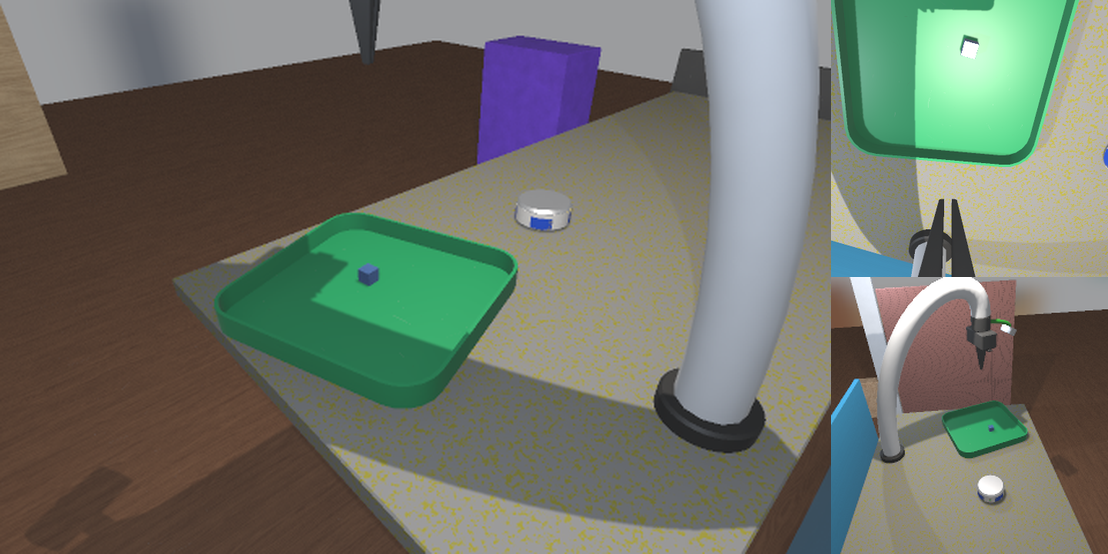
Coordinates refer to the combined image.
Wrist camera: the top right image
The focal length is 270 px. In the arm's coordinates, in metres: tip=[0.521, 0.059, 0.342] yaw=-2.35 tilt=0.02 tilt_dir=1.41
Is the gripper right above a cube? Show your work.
Cube: pixel (969, 49)
Spot straight below the gripper: (953, 67)
Error right in the image ≈ 0.021 m
Error up in the image ≈ 0.029 m
Image right, in the arm's axes = (cos(yaw), sin(yaw)) = (cos(-2.35), sin(-2.35)) = (-0.703, -0.711)
Image up, in the arm's axes = (-sin(yaw), cos(yaw)) = (0.711, -0.703)
Move = error right * image right + error up * image up = 0.021 * (-0.703, -0.711) + 0.029 * (0.711, -0.703) = (0.006, -0.035) m
Goal = tip + move = (0.521, 0.059) + (0.006, -0.035) = (0.527, 0.024) m
Length of the move = sqrt(0.006^2 + (-0.035)^2) = 0.036 m
Lined up (within 0.02 m)? 0.036 >= 0.02, so no
